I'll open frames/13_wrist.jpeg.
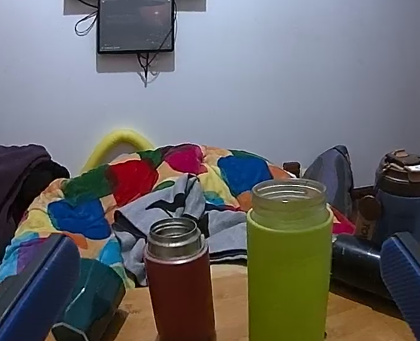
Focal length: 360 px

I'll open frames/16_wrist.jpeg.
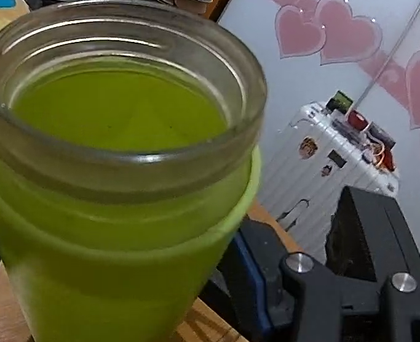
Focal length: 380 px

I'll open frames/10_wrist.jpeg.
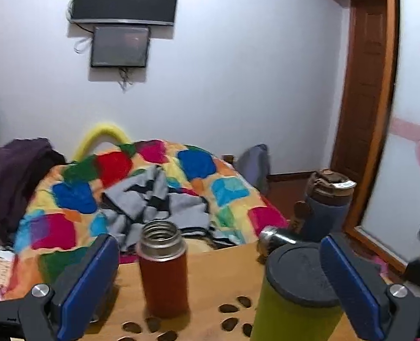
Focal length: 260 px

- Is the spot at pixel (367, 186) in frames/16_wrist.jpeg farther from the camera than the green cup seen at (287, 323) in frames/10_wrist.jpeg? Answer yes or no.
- Yes.
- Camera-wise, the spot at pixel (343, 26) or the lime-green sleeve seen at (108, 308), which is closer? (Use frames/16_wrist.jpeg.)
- The lime-green sleeve seen at (108, 308).
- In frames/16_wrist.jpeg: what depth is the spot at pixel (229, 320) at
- About 20.5 cm.
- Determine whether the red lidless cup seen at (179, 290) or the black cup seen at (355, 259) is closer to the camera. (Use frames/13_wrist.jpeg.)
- The red lidless cup.
